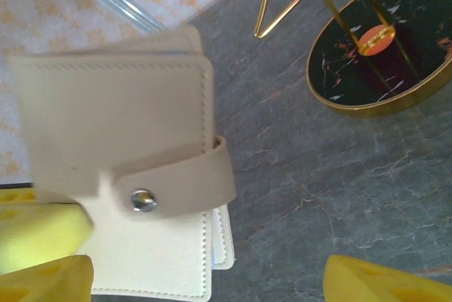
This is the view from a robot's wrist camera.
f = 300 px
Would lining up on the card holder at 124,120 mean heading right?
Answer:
Nope.
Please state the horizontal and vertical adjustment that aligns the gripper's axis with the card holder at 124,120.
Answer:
Go 3.2 centimeters to the left and 3.5 centimeters up.
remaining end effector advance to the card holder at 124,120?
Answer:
Something like 3.8 centimeters.
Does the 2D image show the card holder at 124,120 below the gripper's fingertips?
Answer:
Nope.
